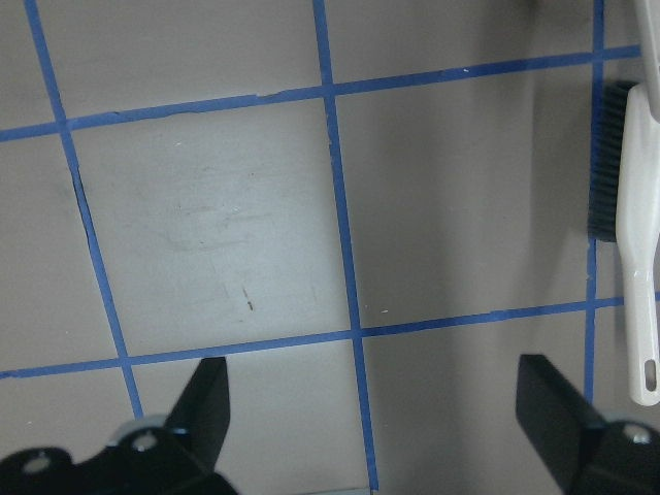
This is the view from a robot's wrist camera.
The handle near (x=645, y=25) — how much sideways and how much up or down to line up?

right 21.0 centimetres, then up 15.8 centimetres

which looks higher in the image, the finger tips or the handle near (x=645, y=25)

the handle near (x=645, y=25)

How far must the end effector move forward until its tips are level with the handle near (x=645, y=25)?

about 23.7 centimetres

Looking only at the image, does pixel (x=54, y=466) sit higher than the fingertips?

no

